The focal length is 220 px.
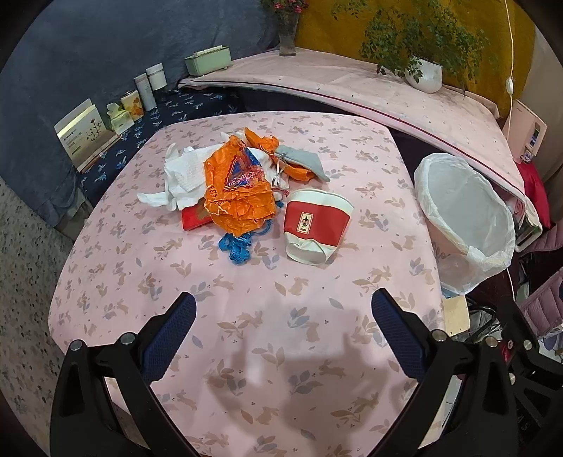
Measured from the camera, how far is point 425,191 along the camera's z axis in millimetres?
292

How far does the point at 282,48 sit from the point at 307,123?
2.914ft

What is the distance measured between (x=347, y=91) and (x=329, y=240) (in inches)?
18.87

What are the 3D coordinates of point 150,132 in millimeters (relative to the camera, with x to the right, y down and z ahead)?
(-464, -340, 605)

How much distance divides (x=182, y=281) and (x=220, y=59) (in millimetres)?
987

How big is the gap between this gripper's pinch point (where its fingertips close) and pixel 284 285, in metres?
0.123

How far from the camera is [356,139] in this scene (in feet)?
1.375

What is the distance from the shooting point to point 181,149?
45.2 cm

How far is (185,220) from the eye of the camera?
29.3cm

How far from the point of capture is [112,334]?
209 mm

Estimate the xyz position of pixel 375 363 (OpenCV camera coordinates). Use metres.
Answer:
(0.101, 0.147, 0.185)

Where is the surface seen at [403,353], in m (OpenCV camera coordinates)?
(0.051, 0.052, 0.069)

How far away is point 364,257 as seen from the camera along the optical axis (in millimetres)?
262

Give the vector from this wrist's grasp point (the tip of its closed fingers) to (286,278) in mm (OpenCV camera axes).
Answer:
(6, 25, 123)

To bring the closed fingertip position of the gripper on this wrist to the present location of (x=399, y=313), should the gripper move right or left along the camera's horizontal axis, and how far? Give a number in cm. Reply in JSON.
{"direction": "right", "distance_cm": 5.2}

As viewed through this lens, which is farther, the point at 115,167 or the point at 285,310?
the point at 115,167

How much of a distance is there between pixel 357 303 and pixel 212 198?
22.1 centimetres

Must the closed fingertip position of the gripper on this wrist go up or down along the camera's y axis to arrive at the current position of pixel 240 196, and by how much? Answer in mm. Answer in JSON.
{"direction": "up", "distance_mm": 71}

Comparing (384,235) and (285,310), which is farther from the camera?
(384,235)

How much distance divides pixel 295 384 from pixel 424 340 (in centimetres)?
17.4

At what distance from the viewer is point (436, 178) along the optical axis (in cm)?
38.2

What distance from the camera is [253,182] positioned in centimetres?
24.3

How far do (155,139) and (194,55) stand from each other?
1.780ft

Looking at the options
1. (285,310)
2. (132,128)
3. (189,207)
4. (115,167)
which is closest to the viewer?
(285,310)

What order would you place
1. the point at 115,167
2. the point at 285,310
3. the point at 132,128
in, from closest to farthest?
the point at 285,310, the point at 115,167, the point at 132,128

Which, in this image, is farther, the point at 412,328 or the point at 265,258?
the point at 265,258

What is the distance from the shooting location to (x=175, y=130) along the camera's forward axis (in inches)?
21.00
